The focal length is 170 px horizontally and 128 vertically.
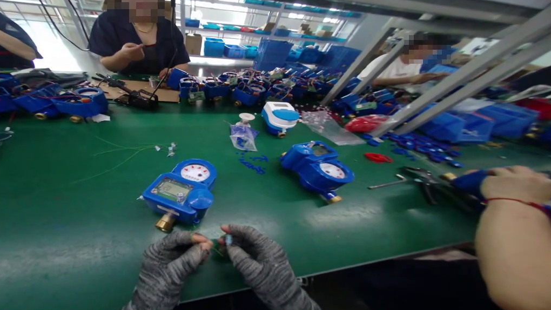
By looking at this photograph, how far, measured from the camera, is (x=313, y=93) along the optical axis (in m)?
1.05

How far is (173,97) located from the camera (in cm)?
64.2

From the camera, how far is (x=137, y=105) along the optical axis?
1.719 ft

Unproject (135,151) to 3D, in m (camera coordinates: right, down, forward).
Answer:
(-0.389, -0.009, 0.379)

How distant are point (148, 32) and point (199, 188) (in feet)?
3.78

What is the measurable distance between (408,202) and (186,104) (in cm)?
86.1

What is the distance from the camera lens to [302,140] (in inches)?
27.33

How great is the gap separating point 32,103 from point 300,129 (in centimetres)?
95.9

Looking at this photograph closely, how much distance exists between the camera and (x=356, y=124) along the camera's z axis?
0.85m

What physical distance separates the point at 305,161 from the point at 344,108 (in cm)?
72.6

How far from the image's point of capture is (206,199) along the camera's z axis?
241 mm

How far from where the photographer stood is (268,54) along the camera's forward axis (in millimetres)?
3999

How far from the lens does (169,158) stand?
40.8cm

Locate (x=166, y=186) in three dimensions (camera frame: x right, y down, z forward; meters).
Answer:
(-0.182, 0.075, 0.250)

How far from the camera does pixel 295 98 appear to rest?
1.00 m

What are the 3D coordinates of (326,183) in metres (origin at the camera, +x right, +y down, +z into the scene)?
(0.104, 0.085, 0.456)
